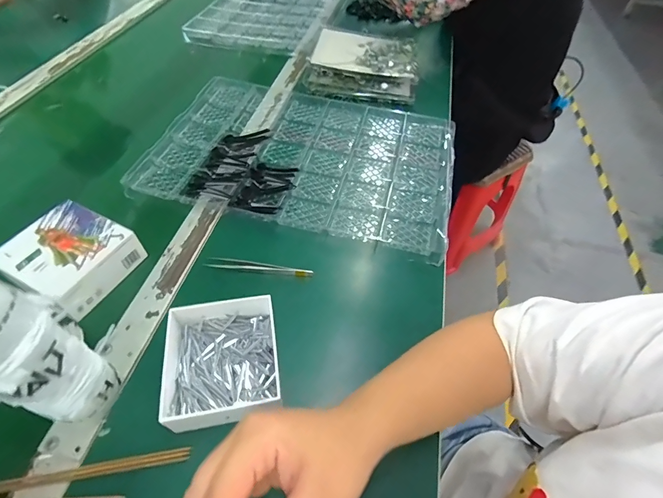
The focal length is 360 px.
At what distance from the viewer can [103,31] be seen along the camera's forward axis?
0.779 metres

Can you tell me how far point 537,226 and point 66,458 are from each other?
1.579 m

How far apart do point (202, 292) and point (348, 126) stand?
37.2cm

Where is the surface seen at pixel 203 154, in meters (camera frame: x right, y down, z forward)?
(-0.195, -0.144, 0.543)

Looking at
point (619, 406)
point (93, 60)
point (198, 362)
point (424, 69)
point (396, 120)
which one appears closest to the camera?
point (619, 406)

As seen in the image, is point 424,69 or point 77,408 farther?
point 424,69

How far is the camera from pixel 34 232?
15.56 inches

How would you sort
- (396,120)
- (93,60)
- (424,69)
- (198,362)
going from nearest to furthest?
(198,362)
(396,120)
(424,69)
(93,60)

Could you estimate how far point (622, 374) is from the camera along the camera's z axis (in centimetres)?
21.8

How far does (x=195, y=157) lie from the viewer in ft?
1.778

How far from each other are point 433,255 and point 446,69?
0.488 metres

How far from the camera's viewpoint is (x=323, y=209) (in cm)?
48.7

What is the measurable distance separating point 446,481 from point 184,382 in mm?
338

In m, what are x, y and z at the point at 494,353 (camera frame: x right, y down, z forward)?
(0.146, 0.093, 0.318)

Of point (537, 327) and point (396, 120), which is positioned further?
point (396, 120)

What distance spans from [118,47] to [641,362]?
1255 millimetres

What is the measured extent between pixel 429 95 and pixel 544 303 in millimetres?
460

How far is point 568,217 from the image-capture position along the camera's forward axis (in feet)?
4.880

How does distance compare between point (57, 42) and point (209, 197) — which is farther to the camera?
point (57, 42)

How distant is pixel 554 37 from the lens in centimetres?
84.3

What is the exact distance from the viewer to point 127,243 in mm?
407

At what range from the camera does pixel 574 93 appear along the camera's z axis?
74.63 inches

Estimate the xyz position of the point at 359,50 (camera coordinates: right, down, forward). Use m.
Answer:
(0.055, -0.390, 0.702)
